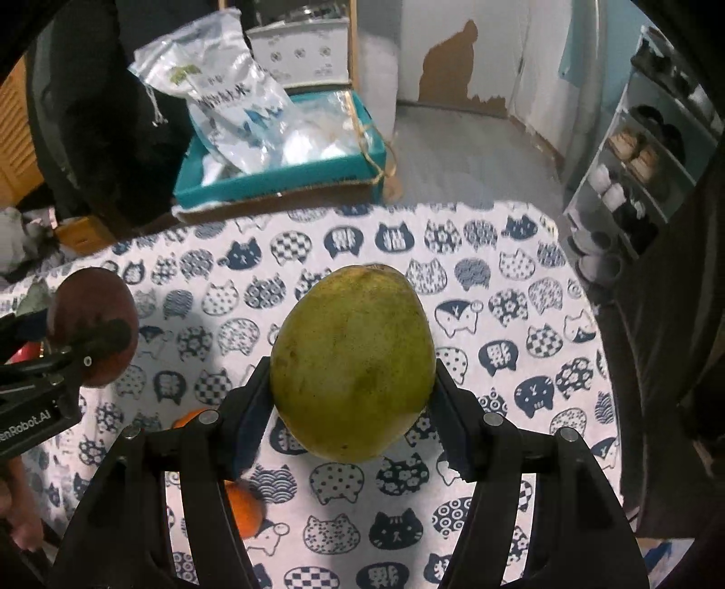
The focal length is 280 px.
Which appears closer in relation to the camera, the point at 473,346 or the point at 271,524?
the point at 271,524

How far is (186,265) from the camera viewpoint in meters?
0.266

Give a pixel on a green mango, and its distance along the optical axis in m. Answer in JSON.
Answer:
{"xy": [354, 363], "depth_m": 0.081}

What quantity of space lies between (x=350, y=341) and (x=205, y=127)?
1.610 feet

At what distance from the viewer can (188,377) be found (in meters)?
0.222

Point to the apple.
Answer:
[91,320]

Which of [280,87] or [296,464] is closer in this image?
[296,464]

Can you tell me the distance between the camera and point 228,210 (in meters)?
0.417

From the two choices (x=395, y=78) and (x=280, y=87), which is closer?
(x=280, y=87)

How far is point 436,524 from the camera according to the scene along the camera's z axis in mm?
154

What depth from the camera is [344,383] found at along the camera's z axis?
0.080 metres

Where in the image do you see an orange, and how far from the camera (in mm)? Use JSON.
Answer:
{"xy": [245, 508], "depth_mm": 145}

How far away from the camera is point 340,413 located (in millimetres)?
80

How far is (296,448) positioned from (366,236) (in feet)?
0.670

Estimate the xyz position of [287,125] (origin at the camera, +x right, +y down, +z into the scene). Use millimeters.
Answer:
(-103, -275, 392)

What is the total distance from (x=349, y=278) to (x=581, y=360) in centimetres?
24.4

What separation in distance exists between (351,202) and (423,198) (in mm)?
504

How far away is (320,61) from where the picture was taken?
46.0 centimetres

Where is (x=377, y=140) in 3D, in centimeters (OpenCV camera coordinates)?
(4.2, -24.1, 39.5)

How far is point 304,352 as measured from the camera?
0.281 ft
